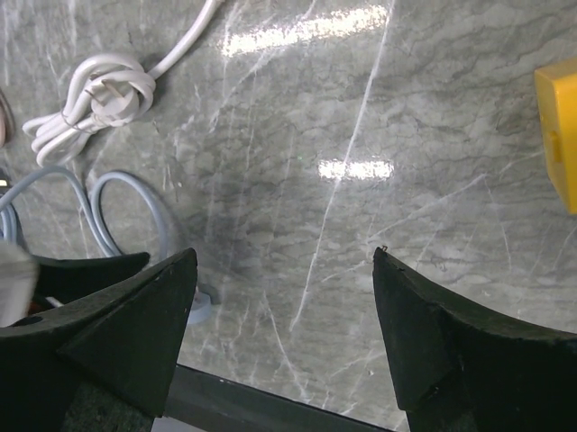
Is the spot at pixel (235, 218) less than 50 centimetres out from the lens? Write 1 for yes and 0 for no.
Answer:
1
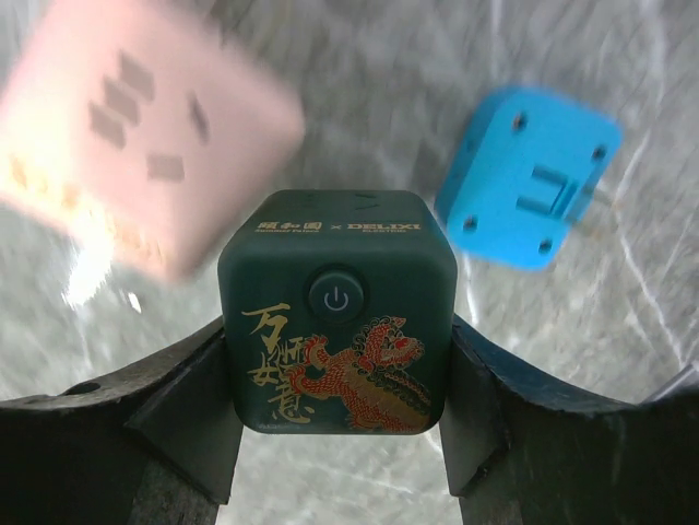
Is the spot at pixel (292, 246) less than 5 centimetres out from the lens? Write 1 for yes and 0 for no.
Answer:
0
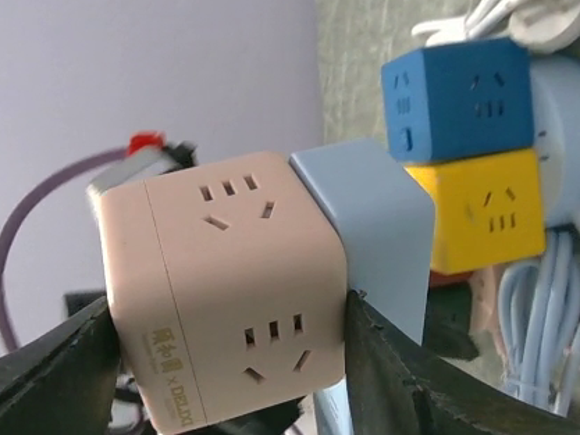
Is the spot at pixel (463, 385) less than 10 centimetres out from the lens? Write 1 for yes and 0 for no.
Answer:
1
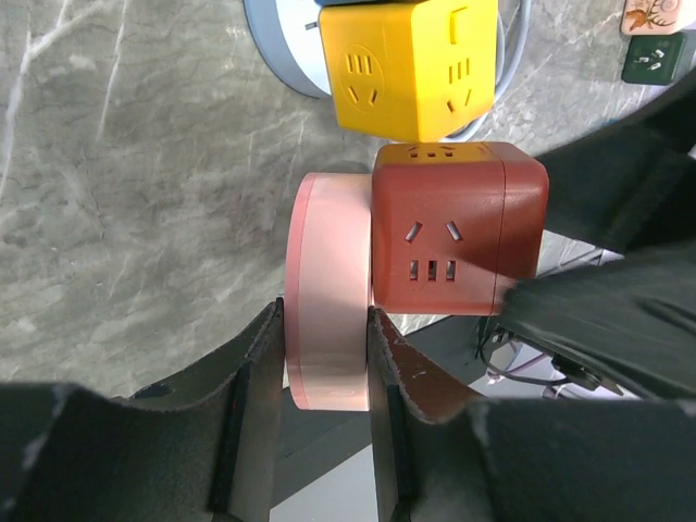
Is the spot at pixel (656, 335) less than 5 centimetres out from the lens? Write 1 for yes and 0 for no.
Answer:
0
